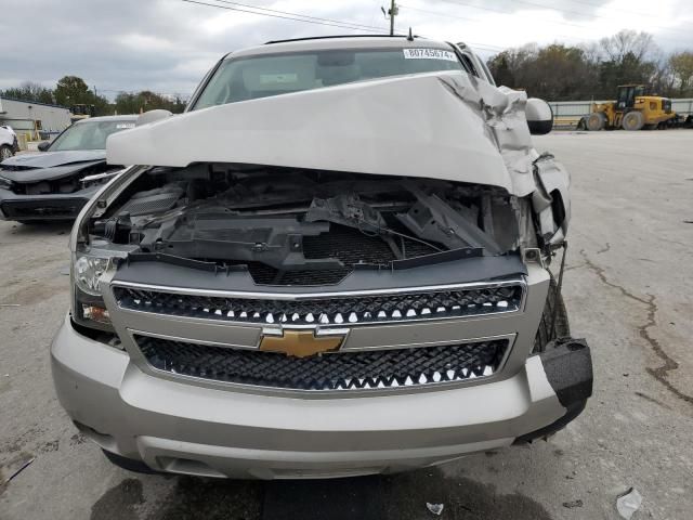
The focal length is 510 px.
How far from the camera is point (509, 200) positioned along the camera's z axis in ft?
6.89

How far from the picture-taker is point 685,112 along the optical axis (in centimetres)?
4525

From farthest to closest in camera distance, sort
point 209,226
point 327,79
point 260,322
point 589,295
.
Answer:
point 589,295 > point 327,79 > point 209,226 > point 260,322

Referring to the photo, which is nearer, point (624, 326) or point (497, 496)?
point (497, 496)

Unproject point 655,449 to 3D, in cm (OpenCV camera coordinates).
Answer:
(144, 88, 236)

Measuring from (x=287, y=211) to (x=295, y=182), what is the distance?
30 centimetres

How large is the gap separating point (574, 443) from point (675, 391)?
33.4 inches

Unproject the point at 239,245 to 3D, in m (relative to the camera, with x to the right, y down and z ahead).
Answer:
(-0.38, -0.05, 1.81)

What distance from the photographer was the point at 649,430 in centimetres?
249

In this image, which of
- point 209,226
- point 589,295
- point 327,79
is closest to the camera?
point 209,226

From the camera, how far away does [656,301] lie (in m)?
4.07

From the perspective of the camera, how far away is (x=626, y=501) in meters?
2.07

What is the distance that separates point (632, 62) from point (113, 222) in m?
72.0

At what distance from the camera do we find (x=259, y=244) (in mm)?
1815

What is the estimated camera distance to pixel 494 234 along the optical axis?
2.10m

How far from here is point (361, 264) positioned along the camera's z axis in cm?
167

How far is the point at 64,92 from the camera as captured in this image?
7019 cm

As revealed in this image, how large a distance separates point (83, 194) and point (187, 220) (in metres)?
5.46

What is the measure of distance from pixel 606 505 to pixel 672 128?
40.2 m

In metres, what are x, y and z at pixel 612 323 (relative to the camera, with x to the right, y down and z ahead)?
(1.94, 0.46, 3.69)

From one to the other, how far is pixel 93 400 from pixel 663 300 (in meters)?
4.16

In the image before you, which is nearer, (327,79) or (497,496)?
(497,496)

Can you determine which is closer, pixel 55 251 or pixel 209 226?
pixel 209 226
